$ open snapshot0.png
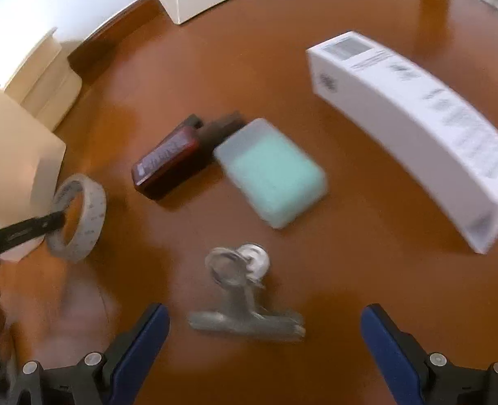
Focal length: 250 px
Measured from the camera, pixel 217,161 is 20.5 cm away.
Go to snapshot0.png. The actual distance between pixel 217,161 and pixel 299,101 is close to 8.9 cm.
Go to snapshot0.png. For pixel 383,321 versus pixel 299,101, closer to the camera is pixel 383,321.
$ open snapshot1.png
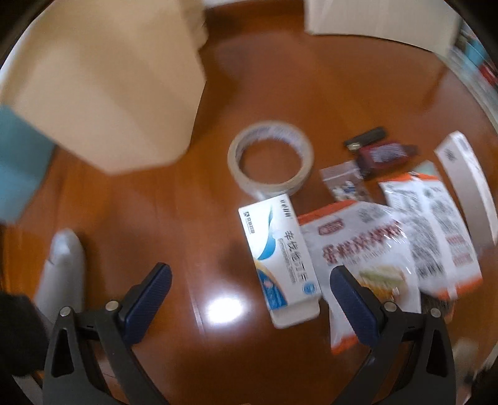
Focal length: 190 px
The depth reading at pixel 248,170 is 23.5 cm.
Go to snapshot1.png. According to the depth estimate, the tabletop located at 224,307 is 19.5 cm from the camera.
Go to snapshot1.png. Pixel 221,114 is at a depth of 26.7 cm.
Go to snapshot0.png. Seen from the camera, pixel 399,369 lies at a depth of 6.2 cm.
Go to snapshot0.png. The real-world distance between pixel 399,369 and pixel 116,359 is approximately 10.1 cm.
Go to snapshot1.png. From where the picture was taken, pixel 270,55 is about 30.2 cm away.
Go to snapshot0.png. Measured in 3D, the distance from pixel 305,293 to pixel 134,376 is 11.0 cm.
